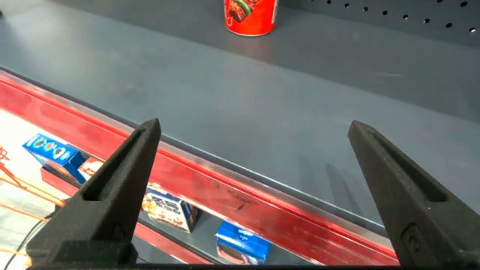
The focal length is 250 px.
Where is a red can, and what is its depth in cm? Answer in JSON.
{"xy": [250, 14], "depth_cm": 28.3}
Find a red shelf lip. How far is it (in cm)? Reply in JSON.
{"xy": [328, 241], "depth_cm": 16.2}
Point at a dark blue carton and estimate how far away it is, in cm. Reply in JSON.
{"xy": [242, 247], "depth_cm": 40.8}
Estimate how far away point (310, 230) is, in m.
0.163
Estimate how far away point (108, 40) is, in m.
0.275
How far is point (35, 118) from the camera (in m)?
0.238
